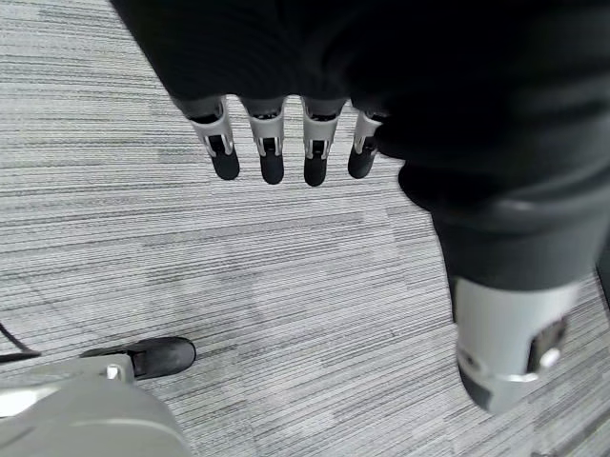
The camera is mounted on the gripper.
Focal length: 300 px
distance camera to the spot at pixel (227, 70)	75 mm
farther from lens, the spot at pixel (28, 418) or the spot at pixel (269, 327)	The spot at pixel (269, 327)
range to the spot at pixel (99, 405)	196 mm
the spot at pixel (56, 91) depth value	585 mm
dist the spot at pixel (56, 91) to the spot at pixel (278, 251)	540 mm
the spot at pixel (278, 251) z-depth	683 mm
